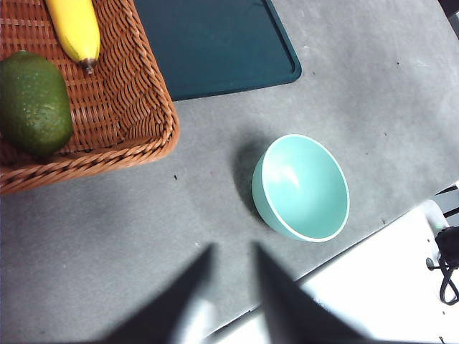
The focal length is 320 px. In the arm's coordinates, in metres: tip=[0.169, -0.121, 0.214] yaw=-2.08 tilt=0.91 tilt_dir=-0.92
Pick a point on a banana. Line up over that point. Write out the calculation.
Banana: at (76, 28)
Where the gripper would land: (133, 295)
Error right in the image ≈ -0.088 m
Error up in the image ≈ 0.211 m
Image right, in the arm's axes = (cos(yaw), sin(yaw)) = (cos(-2.08), sin(-2.08)) = (-0.487, -0.873)
Image up, in the arm's axes = (-sin(yaw), cos(yaw)) = (0.873, -0.487)
Move = error right × image right + error up × image up = -0.088 × (-0.487, -0.873) + 0.211 × (0.873, -0.487) = (0.227, -0.026) m
New position = tip + move = (0.169, -0.121) + (0.227, -0.026) = (0.396, -0.147) m
Length of the move = √(0.227² + (-0.026)²) = 0.228 m
Already lined up (within 0.02 m)? 0.228 ≥ 0.02, so no
